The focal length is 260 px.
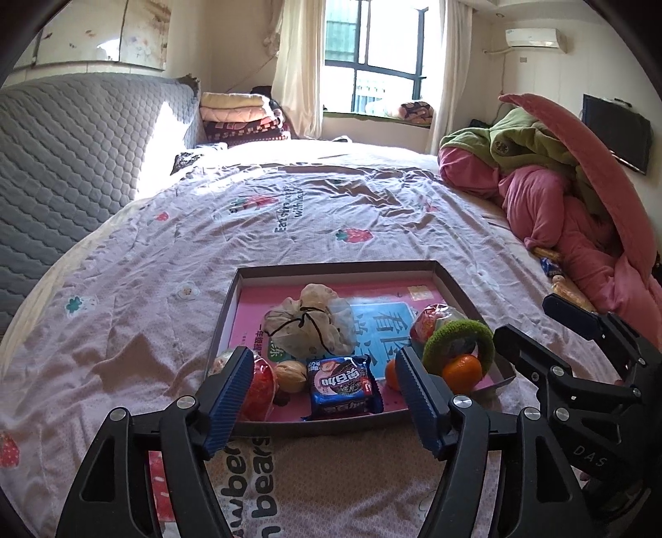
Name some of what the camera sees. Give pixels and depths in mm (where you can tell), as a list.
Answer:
- grey quilted headboard (75,157)
- tied cloth pouch (308,327): 243 mm
- shallow cardboard box (447,284): 341 mm
- bed sheet (290,215): 531 mm
- wrapped snack (430,325): 243 mm
- walnut (291,374): 211 mm

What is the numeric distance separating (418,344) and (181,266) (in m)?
0.36

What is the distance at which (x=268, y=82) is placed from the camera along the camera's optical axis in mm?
1916

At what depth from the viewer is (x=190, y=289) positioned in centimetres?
32.7

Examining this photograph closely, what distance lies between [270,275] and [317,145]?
1.23m

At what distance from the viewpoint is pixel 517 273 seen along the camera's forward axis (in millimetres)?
390

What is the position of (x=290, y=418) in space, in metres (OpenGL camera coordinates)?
(-0.033, -0.119, -0.203)

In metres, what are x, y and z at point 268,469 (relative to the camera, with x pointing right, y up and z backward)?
(-0.045, -0.144, -0.157)

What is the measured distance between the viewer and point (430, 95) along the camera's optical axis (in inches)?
91.53

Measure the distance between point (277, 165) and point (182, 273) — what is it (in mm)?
651

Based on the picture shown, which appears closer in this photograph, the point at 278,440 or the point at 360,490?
the point at 360,490

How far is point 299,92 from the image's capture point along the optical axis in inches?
77.05

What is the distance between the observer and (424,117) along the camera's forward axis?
2330 mm

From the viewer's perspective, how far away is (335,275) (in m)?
0.36

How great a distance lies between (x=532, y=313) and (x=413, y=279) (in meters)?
0.22

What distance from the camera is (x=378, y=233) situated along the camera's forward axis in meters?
0.50

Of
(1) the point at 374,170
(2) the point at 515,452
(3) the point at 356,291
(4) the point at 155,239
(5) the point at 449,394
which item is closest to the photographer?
(2) the point at 515,452
